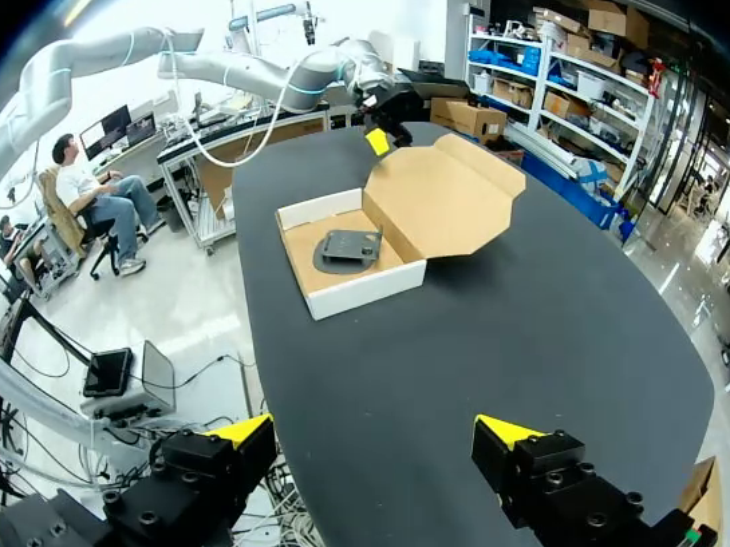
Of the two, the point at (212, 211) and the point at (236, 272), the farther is the point at (212, 211).
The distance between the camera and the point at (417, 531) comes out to 6 in.
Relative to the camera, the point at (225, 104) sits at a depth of 53 in.
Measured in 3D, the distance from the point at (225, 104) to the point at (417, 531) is 77 in.
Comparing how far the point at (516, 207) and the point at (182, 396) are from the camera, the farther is the point at (182, 396).
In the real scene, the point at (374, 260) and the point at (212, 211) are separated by 72 in, point to point.
